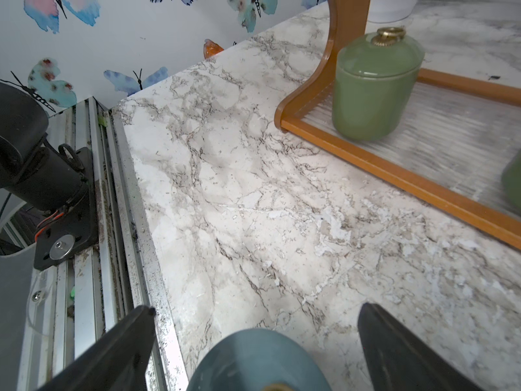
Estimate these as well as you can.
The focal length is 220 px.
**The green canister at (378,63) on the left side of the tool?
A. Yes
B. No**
B

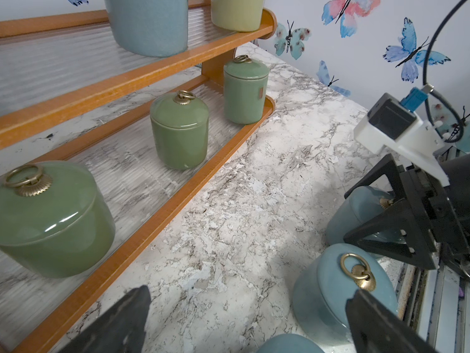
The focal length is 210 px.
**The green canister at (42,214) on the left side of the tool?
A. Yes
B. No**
A

